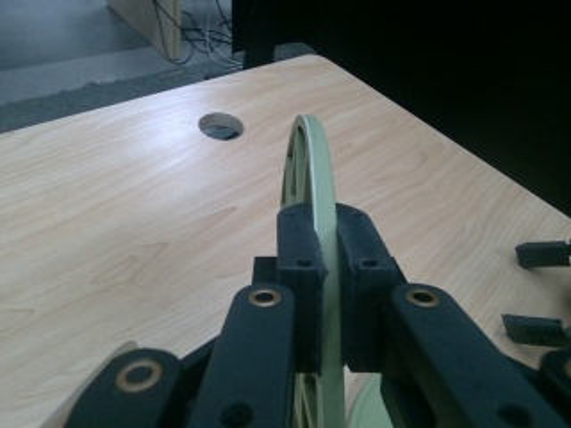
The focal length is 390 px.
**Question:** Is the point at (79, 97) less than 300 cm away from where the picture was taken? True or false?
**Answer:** True.

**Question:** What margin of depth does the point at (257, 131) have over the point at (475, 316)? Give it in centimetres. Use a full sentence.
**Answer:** How much farther the point at (257, 131) is than the point at (475, 316) from the camera: 11 cm.

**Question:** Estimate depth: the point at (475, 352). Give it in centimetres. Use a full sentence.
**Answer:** The camera is separated from the point at (475, 352) by 6 cm.

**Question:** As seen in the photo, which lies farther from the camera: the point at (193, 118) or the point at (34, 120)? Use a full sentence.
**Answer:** Looking at the point at (193, 118) and the point at (34, 120), the one further back is the point at (34, 120).

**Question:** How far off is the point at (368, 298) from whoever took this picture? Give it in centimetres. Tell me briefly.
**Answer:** The point at (368, 298) sits 8 cm from the camera.

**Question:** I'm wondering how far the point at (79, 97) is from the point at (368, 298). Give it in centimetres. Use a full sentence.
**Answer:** The estimated distance from the point at (79, 97) to the point at (368, 298) is 150 cm.

